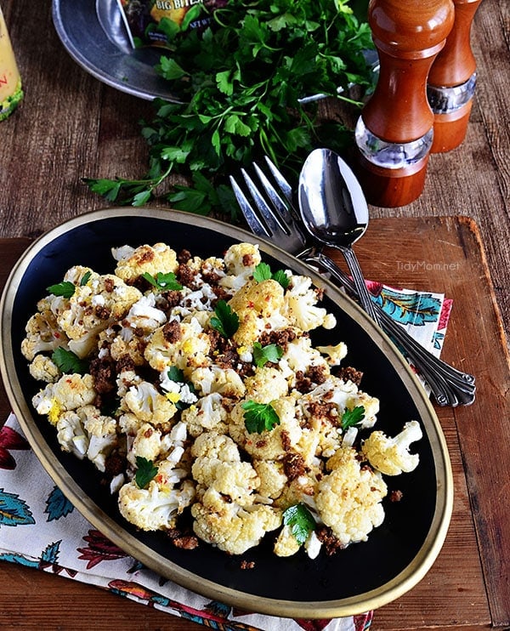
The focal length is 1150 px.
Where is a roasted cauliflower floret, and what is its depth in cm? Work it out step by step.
Position in the image: (228, 497)
Endpoints: (206, 434), (245, 550)
Apparent size = sqrt((245 - 206)^2 + (550 - 434)^2) = 122 px
Actual size ≈ 6.0 cm
Distance = focal length * actual size / apparent size = 1150 * 6.0 / 122 = 56.6 cm
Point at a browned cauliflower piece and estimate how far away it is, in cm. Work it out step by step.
Position in the image: (350, 497)
Endpoints: (344, 447), (355, 542)
Apparent size = sqrt((355 - 344)^2 + (542 - 447)^2) = 96 px
Actual size ≈ 4.6 cm
Distance = focal length * actual size / apparent size = 1150 * 4.6 / 96 = 55.1 cm
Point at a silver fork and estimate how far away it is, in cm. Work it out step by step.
Position in the image: (303, 247)
Endpoints: (230, 177), (470, 403)
Apparent size = sqrt((470 - 230)^2 + (403 - 177)^2) = 330 px
Actual size ≈ 20.2 cm
Distance = focal length * actual size / apparent size = 1150 * 20.2 / 330 = 70.4 cm
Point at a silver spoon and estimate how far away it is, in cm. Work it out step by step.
Position in the image: (336, 212)
Endpoints: (315, 149), (378, 324)
Apparent size = sqrt((378 - 315)^2 + (324 - 149)^2) = 186 px
Actual size ≈ 11.6 cm
Distance = focal length * actual size / apparent size = 1150 * 11.6 / 186 = 71.7 cm
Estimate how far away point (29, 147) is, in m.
0.814
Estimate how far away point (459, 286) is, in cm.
69.3
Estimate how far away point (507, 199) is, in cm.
77.3
